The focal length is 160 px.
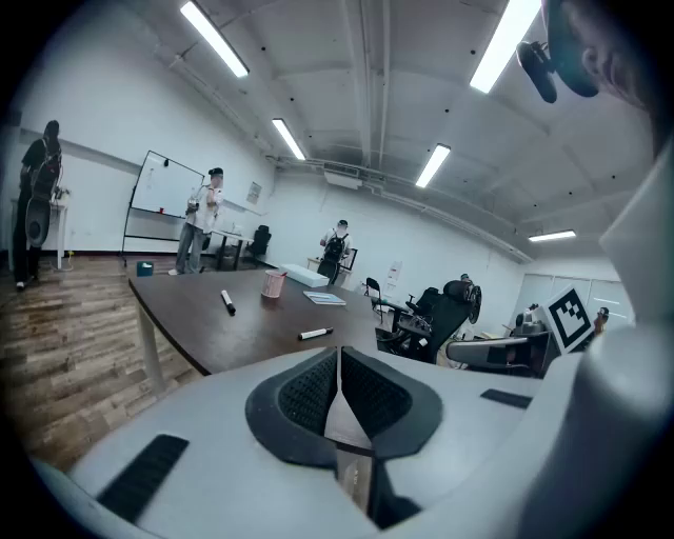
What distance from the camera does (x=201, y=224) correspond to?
1.813 metres

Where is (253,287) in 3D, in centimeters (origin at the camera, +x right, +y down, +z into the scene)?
(-40.1, 9.3, 69.5)

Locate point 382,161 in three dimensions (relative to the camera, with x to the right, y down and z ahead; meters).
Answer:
(1.150, -2.763, 3.569)

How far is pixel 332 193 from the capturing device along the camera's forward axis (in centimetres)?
446.8

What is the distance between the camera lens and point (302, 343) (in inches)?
16.58

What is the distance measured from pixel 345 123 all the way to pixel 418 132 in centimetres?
144.6

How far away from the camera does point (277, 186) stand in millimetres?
4749

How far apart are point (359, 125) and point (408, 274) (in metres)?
3.600

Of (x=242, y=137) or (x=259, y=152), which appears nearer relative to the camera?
(x=242, y=137)

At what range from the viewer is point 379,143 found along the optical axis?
291.5 centimetres

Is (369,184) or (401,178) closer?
(401,178)

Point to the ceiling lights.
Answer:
(216, 39)

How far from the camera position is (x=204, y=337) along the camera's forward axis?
286 millimetres

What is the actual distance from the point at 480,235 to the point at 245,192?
255.86 inches

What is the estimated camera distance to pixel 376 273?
4178 millimetres

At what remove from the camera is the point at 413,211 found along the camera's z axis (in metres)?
4.048

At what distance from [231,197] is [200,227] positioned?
2.077 meters

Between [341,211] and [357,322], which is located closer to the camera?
[357,322]
